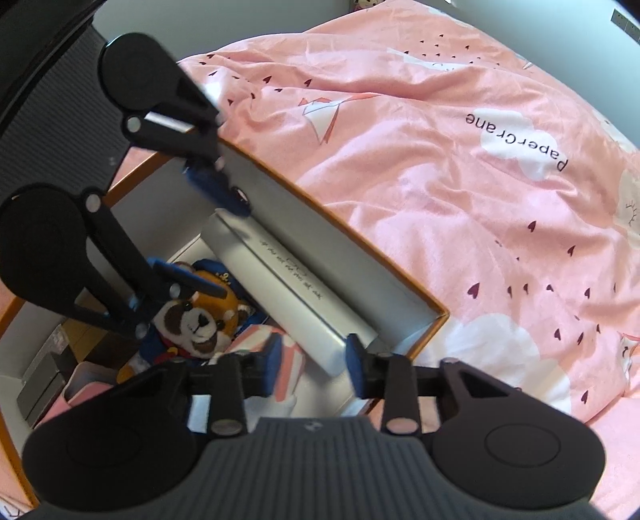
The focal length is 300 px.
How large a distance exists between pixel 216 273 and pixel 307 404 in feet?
0.412

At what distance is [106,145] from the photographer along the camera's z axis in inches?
3.61

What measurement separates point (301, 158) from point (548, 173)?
1.131 ft

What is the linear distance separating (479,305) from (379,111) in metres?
0.279

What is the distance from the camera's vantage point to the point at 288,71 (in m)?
0.397

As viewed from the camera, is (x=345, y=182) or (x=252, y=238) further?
(x=345, y=182)

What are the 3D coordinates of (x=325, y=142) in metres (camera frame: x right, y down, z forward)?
(0.011, -0.150, 0.327)

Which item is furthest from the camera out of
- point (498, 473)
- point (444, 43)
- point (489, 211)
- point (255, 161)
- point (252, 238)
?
point (444, 43)

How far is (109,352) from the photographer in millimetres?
195

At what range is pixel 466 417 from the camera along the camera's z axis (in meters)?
0.057

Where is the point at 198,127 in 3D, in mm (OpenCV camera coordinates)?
(-63, -77, 139)

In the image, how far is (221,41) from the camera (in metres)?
1.081

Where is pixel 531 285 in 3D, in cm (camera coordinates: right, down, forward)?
(23.4, 1.6, 26.5)

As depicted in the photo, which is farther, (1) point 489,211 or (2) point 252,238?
(1) point 489,211

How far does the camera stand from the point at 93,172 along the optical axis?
0.089m

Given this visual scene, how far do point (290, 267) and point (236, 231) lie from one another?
50 millimetres

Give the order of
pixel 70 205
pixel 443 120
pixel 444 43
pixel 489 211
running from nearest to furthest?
pixel 70 205 → pixel 489 211 → pixel 443 120 → pixel 444 43

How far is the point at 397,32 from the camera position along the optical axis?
1.781 ft

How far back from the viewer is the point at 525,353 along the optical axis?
0.217 m

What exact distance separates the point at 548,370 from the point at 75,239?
360 millimetres

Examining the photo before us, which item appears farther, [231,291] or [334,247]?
[231,291]

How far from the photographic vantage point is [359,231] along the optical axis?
0.274 m

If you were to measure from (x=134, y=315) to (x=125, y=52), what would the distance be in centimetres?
11.8
